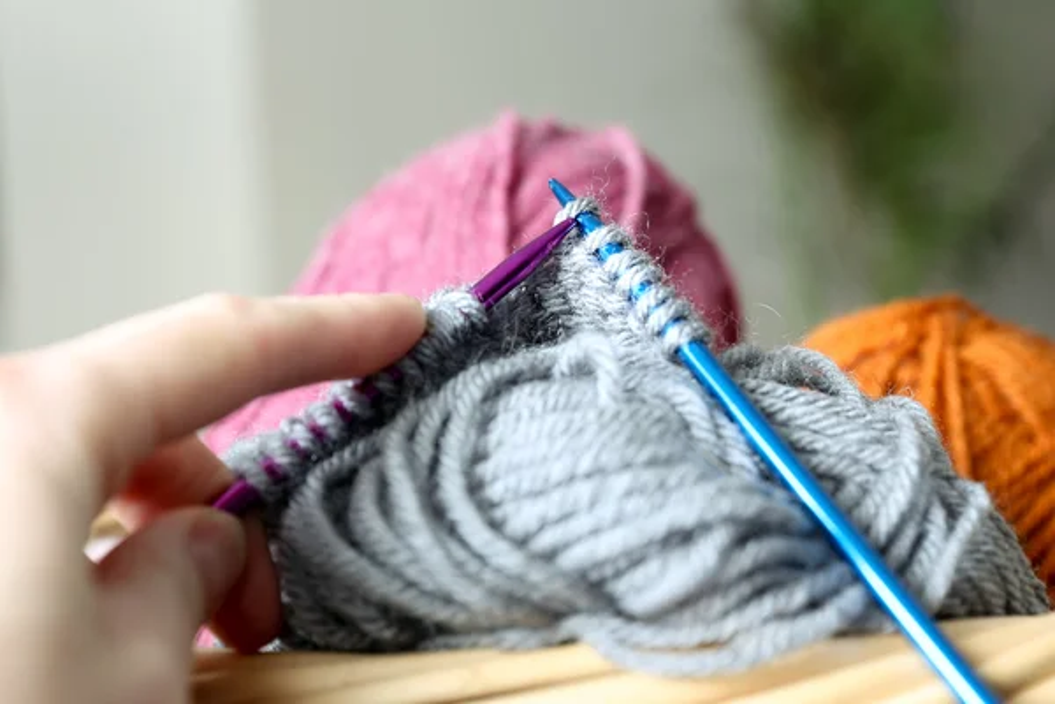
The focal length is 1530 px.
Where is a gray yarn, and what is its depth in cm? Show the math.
Position in the image: (607, 490)
Endpoints: (234, 469), (1001, 518)
Apparent span = √((1001 − 234)² + (518 − 469)²) = 769 px
Real span ≈ 15.5 cm
Distance = focal length × real span ÷ apparent span = 1530 × 15.5 ÷ 769 = 30.8 cm
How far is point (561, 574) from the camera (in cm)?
29.9
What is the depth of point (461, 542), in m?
0.30
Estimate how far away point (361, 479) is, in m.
0.32
